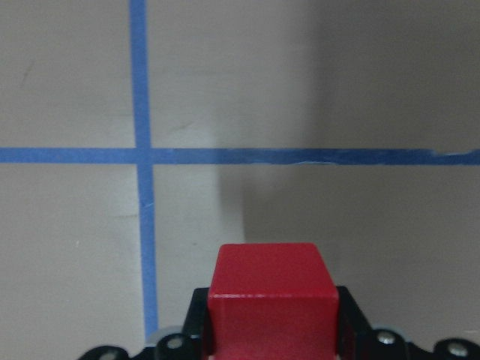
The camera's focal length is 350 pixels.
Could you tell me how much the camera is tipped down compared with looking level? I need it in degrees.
77 deg
